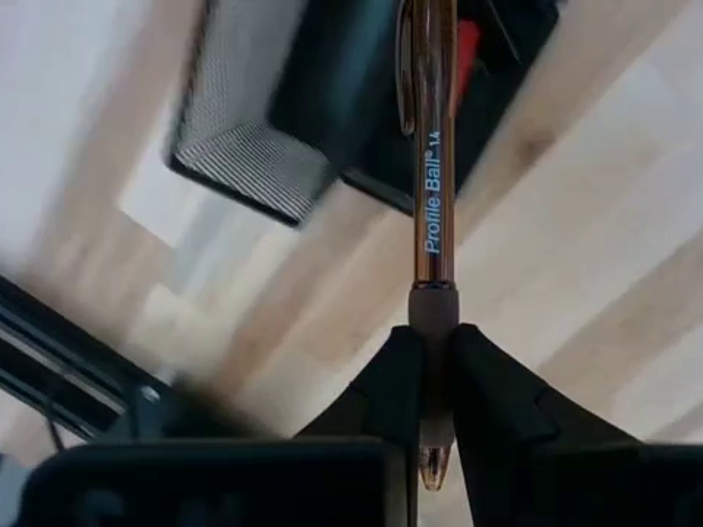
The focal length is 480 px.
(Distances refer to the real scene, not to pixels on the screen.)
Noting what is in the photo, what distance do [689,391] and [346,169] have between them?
9.58 inches

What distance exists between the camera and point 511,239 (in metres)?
0.253

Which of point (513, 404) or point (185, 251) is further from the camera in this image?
point (185, 251)

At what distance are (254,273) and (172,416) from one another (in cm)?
12.5

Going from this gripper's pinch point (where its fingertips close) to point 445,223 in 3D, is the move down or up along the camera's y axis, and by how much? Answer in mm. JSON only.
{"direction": "up", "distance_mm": 29}

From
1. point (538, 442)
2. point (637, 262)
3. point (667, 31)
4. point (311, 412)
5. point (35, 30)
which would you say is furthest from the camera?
point (311, 412)

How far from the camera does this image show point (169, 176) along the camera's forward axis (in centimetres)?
28.4

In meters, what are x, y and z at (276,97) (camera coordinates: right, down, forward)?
(-0.039, -0.086, 0.251)

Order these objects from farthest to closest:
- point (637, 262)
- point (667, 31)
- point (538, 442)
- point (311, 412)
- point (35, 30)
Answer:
point (311, 412) > point (35, 30) > point (637, 262) > point (667, 31) > point (538, 442)

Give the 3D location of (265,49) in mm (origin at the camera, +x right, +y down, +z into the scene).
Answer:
(-42, -107, 242)

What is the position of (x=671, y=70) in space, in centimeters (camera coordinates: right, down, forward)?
(14.7, -8.8, 20.4)

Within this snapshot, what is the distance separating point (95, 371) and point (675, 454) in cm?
37.5

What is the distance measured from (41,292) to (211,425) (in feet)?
0.487

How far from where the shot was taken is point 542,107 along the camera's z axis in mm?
223

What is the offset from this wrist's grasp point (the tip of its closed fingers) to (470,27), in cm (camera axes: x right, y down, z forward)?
(3.3, -12.6, 10.1)

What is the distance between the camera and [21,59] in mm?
275

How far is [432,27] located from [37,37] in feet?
0.838

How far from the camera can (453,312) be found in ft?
0.339

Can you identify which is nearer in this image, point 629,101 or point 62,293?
point 629,101

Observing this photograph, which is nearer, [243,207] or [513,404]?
[513,404]

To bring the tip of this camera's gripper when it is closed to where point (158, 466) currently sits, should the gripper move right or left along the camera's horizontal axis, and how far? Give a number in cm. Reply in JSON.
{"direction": "left", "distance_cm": 3.5}

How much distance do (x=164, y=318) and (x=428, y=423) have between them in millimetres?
273

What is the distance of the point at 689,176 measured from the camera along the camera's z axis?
219mm

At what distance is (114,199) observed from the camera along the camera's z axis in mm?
300

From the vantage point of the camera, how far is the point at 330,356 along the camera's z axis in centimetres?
31.3

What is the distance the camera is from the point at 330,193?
0.267 metres

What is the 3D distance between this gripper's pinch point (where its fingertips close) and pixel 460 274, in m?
0.167
